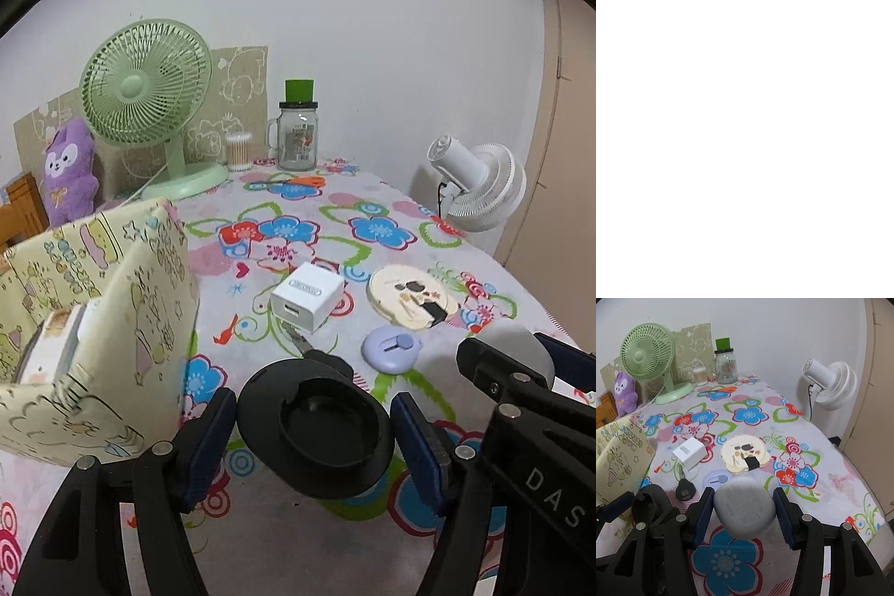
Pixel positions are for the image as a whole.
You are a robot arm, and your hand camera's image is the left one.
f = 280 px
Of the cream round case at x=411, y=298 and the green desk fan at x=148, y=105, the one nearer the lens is the cream round case.
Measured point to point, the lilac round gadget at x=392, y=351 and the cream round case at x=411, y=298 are 6.4 cm apart.
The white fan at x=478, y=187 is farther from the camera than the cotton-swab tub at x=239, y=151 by 9.1 cm.
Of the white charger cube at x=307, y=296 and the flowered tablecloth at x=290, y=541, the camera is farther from the white charger cube.
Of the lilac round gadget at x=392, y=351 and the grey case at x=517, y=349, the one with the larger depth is the lilac round gadget.
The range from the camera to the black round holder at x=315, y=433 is 10.4 cm.
